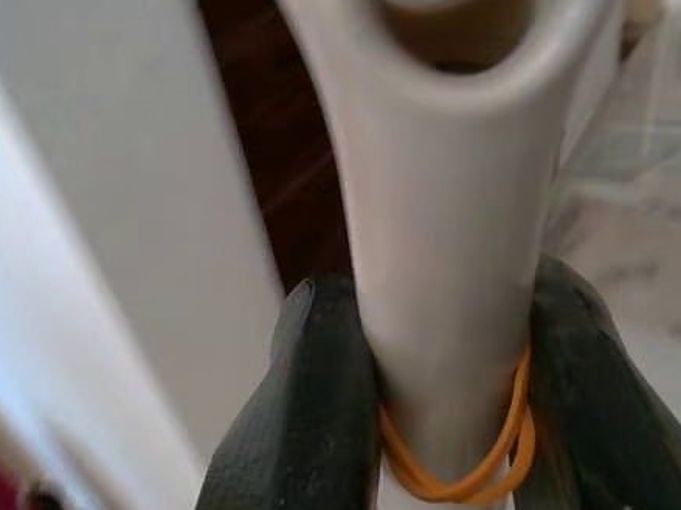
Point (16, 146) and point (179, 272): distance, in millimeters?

133 millimeters

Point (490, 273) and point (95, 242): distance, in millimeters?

383 millimeters

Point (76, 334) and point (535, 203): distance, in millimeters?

511 millimeters

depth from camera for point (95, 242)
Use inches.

16.2 inches

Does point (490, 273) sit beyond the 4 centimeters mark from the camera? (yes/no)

yes

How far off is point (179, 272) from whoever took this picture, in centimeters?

46.6 centimeters

